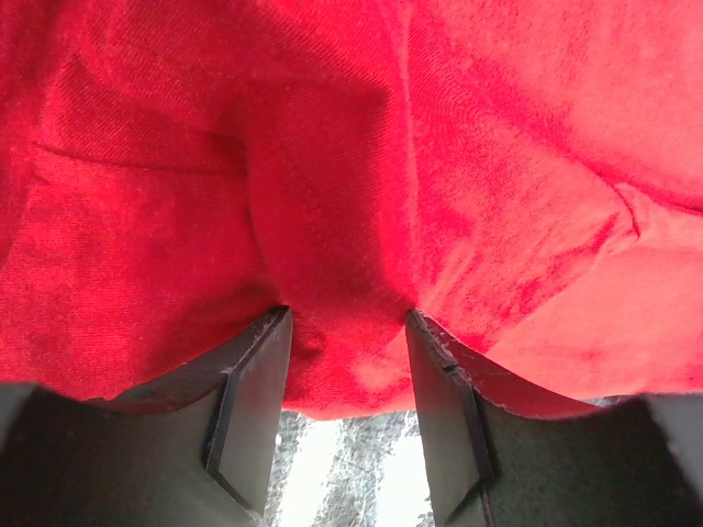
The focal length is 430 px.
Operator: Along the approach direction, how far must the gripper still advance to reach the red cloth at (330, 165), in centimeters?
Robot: 1.6
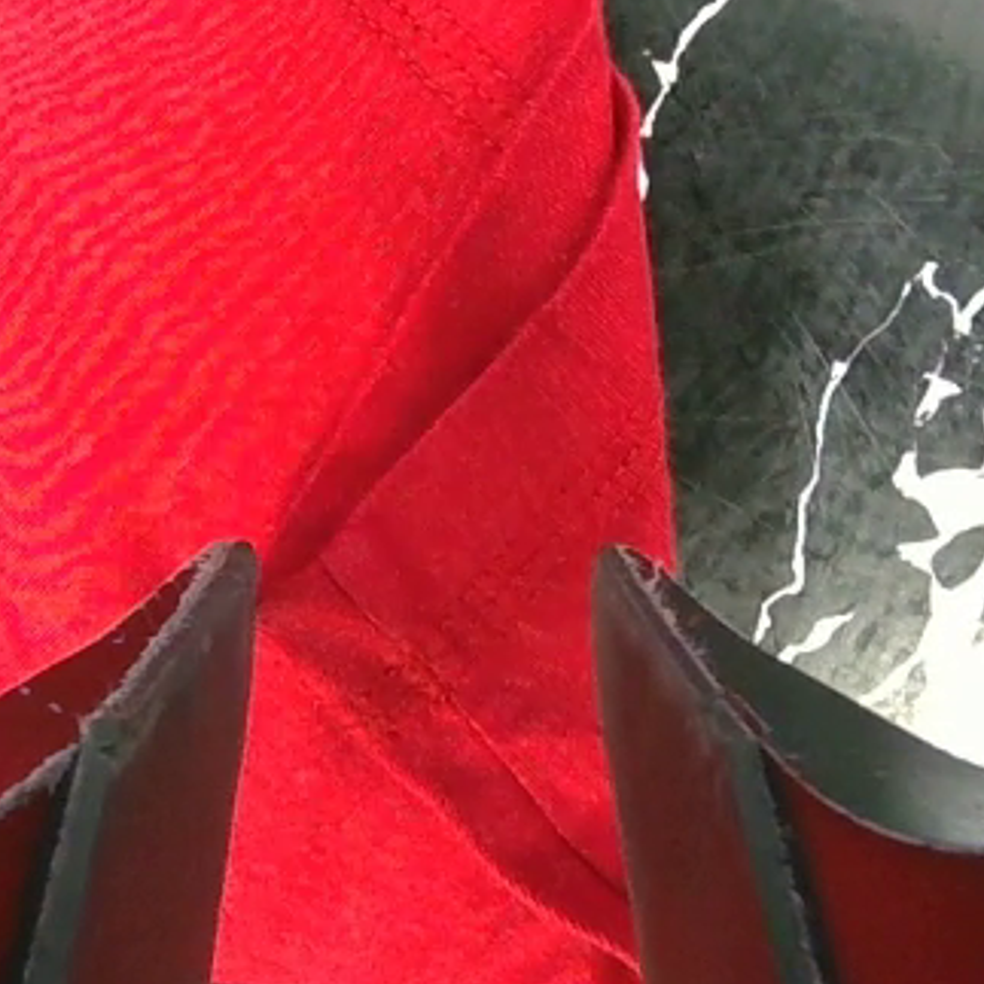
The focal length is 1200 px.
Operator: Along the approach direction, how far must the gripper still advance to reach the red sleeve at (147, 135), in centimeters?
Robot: 4.6
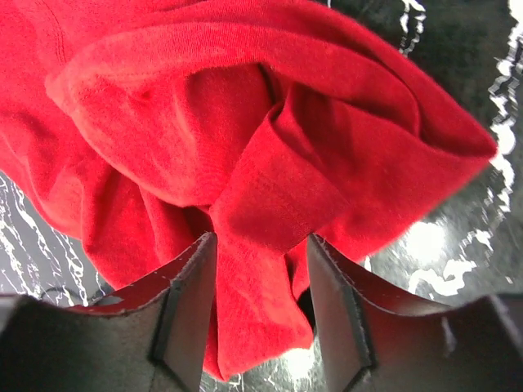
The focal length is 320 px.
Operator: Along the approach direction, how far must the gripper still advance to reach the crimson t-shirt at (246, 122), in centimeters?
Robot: 4.1
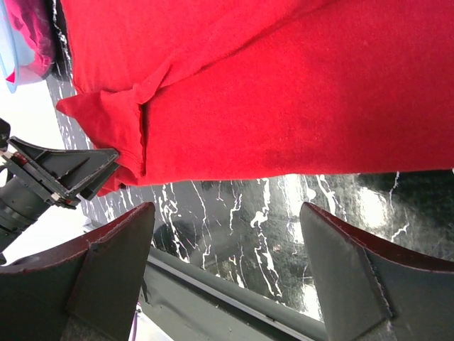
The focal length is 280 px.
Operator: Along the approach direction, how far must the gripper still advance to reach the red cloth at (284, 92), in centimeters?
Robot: 7.3
